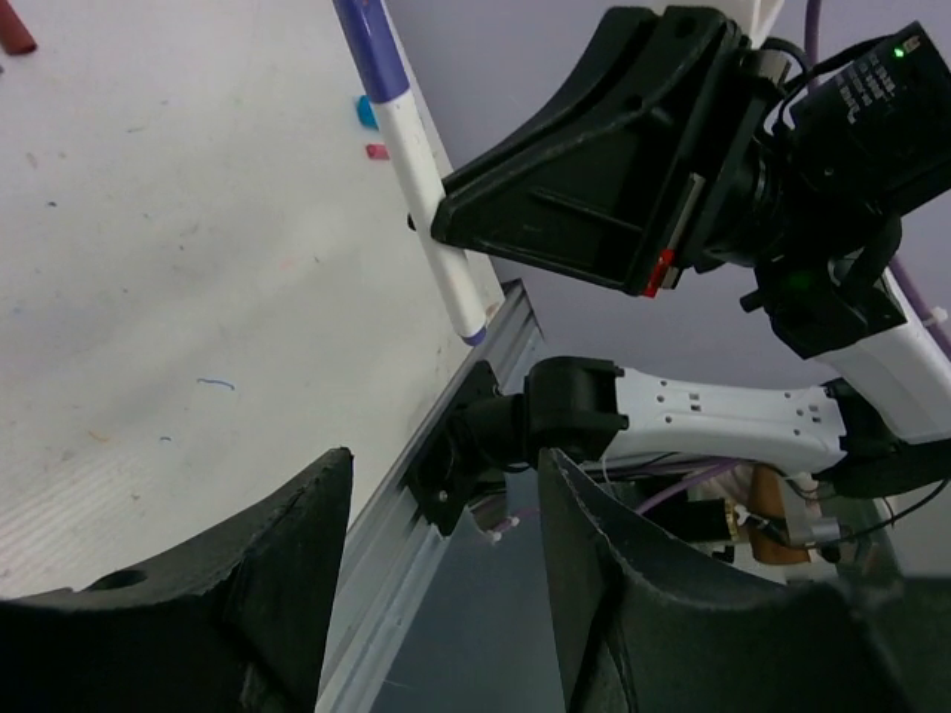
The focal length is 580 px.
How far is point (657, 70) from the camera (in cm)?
19.3
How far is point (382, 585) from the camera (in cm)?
40.9
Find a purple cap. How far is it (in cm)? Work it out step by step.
Position in the image: (364, 23)
Edge pixels: (352, 53), (393, 39)
Size in the image = √((393 - 352)² + (53 - 39)²) = 43 px
Actual size ≈ 1.1 cm
Distance = focal length × actual size / size in the image = 580 × 1.1 / 43 = 14.8 cm
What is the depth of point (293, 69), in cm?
44.8
